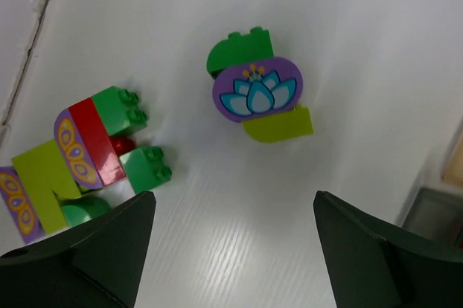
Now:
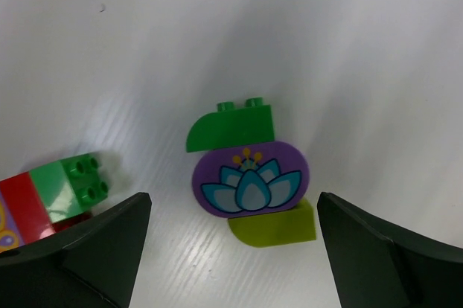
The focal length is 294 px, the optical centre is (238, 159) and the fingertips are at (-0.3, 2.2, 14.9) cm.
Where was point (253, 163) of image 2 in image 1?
[258, 75]
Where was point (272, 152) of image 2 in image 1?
[272, 65]
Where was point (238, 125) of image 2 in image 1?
[244, 47]
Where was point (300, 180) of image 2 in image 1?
[295, 85]
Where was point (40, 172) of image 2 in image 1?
[99, 98]
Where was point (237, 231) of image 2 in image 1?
[250, 131]
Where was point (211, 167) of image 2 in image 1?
[226, 80]
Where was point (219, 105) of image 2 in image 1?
[229, 35]
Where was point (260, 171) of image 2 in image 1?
[264, 81]
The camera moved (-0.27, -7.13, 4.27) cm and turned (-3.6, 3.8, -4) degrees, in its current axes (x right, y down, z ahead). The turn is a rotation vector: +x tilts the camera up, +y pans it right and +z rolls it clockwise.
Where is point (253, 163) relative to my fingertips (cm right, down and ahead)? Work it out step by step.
In image 1: (258, 75)
Lens distortion: small
With the camera's turn undone = (258, 75) rotated by (3.6, -3.8, 4) degrees = (245, 56)
Shift in y = 56 − 163 = -107 px
Pixels from centre = 56 − 159 = -103 px
Depth = (focal length × move down − pixels from centre × move ahead) ÷ shift = (294 × (-7.13) − (-103) × 4.27) ÷ (-107) = (-2096.22 − (-439.81)) ÷ (-107) = -1656.41 ÷ (-107) = 15.5 cm
Right of the camera = (x − centre x) × depth ÷ focal length = (253 − 238) × 15.5 ÷ 294 = 0.8 cm
Down from the camera = (y − centre y) × depth ÷ focal length = (163 − 159) × 15.5 ÷ 294 = 0.2 cm
Offset = (right, down, depth) − fingertips = (0.8, 0.2, 15.5) − (-0.3, 2.2, 14.9) = (1.1, -2.0, 0.6) cm
Between the fingers? no
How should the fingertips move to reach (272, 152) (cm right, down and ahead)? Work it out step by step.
In image 1: (272, 65)
Lens distortion: small
With the camera's turn undone = (272, 65) rotated by (3.6, -3.8, 4) degrees = (260, 47)
Shift in y = 47 − 152 = -105 px
Pixels from centre = 47 − 159 = -112 px
Depth = (focal length × move down − pixels from centre × move ahead) ÷ shift = (294 × (-7.13) − (-112) × 4.27) ÷ (-105) = (-2096.22 − (-478.24)) ÷ (-105) = -1617.98 ÷ (-105) = 15.4 cm
Right of the camera = (x − centre x) × depth ÷ focal length = (272 − 238) × 15.4 ÷ 294 = 1.8 cm
Down from the camera = (y − centre y) × depth ÷ focal length = (152 − 159) × 15.4 ÷ 294 = -0.4 cm
Offset = (right, down, depth) − fingertips = (1.8, -0.4, 15.4) − (-0.3, 2.2, 14.9) = (2.1, -2.6, 0.5) cm
Between the fingers? no
